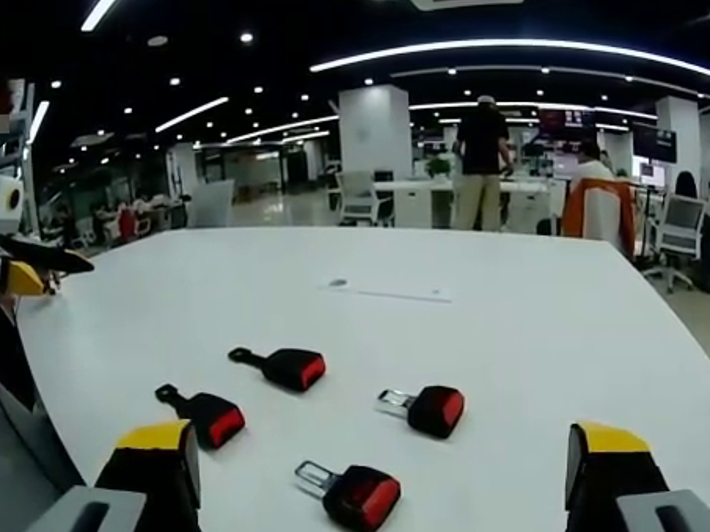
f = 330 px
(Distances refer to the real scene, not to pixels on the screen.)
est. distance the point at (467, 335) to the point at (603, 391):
0.2 m
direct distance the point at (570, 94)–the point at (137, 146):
9.0 m
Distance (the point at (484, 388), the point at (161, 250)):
1.5 m
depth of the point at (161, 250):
1.4 m
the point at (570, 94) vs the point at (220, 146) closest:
The point at (570, 94)
